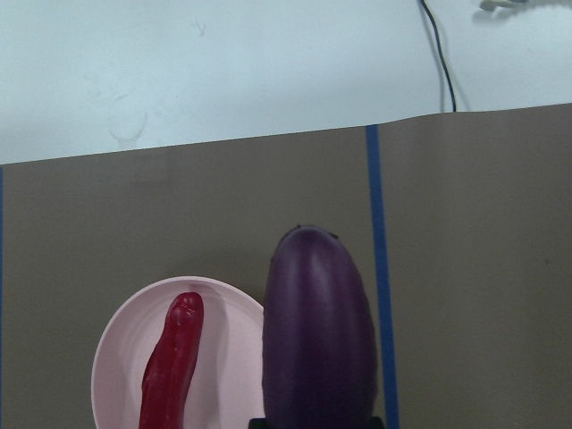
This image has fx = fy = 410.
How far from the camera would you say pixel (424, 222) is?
Around 336 mm.
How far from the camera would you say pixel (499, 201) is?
Around 323 mm.
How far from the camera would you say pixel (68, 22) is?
Around 557 mm.
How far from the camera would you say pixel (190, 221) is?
Around 390 mm.
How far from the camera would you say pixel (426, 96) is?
Around 419 mm.
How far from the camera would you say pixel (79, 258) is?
Around 421 mm.
